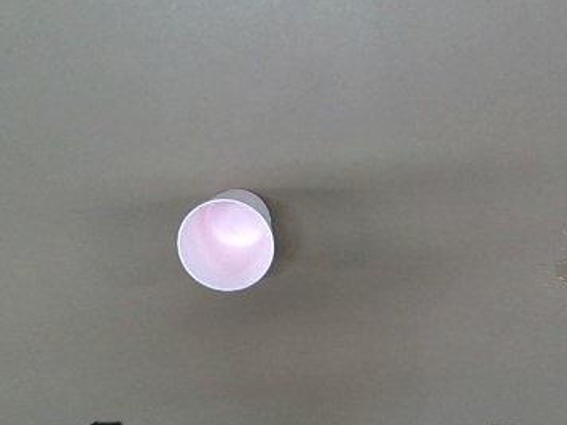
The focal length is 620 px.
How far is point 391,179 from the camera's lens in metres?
0.56

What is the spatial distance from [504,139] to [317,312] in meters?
0.24

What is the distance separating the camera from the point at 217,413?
62.8 cm

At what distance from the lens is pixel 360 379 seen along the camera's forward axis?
0.61 meters

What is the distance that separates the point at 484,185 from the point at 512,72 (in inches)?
4.12

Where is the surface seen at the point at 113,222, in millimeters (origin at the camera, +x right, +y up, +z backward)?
(-153, -9, -582)

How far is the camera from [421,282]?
1.914 ft

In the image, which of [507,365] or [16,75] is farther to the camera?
[507,365]

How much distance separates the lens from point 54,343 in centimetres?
61.5

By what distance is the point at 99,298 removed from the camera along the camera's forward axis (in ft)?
1.97

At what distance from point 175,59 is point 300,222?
18.0cm

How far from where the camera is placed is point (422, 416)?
619mm

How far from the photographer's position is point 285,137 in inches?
21.83

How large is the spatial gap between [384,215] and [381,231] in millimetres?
16

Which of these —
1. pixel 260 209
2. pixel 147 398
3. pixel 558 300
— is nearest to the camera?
pixel 260 209

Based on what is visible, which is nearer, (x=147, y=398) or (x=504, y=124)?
(x=504, y=124)

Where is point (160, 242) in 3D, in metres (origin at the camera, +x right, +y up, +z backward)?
(-0.112, -0.028, -0.585)

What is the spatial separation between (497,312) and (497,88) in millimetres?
217

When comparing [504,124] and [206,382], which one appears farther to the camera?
[206,382]

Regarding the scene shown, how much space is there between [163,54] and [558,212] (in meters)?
0.39

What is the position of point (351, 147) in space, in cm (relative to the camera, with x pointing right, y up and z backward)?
(6.2, 5.9, -55.4)

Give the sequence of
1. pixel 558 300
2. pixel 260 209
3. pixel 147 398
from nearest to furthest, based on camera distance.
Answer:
pixel 260 209, pixel 558 300, pixel 147 398

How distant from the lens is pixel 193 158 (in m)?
0.56
